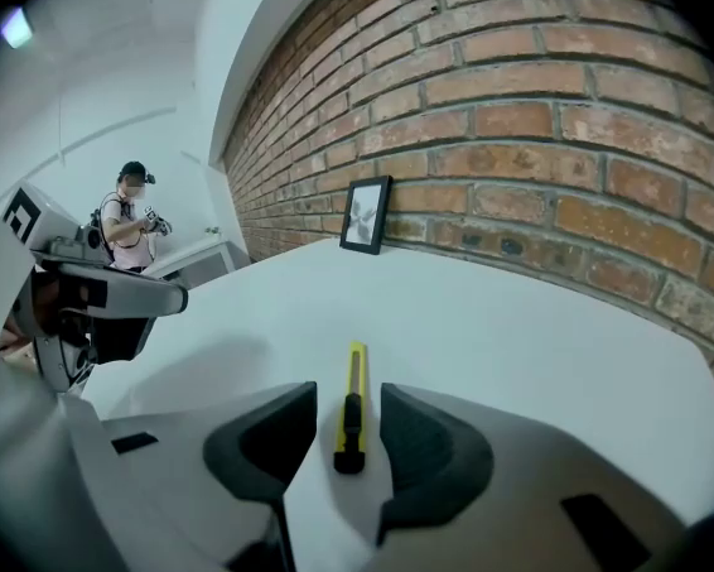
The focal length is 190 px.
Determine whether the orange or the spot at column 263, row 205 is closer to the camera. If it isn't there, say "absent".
absent
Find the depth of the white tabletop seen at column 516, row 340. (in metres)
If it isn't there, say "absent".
Roughly 0.14 metres from the viewpoint.
